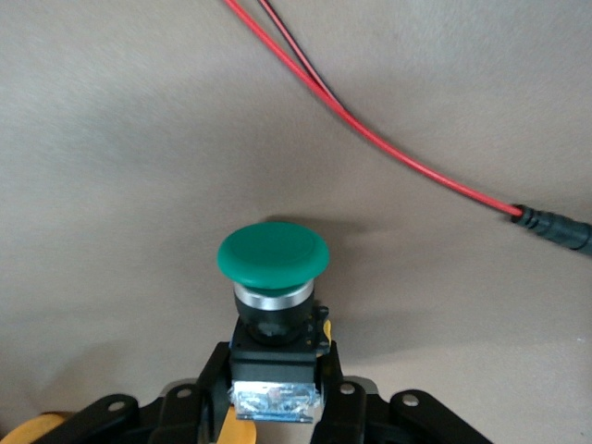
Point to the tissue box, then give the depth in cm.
I don't see a tissue box.
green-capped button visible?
yes
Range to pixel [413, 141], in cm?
Approximately 12.4 centimetres.
